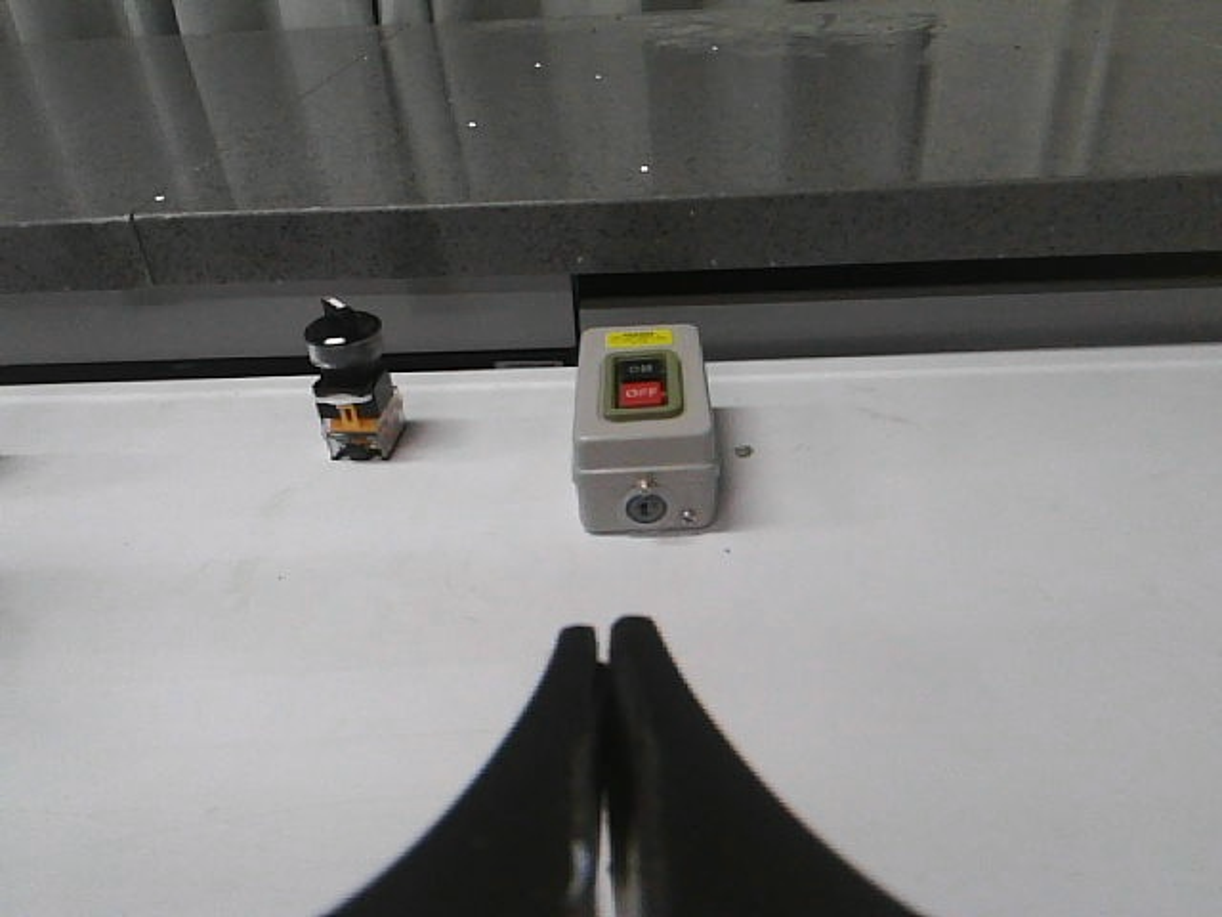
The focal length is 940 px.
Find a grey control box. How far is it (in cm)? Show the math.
Pixel: (646, 467)
Endpoints: (573, 428), (713, 428)
Apparent size = 713 − 573 = 140 px
Physical size ≈ 5.5 cm
Distance from the camera = focal length × physical size ÷ apparent size = 940 × 5.5 ÷ 140 = 36.9 cm
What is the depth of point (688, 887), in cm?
6.3
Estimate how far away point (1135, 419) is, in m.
0.442
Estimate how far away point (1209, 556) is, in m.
0.359
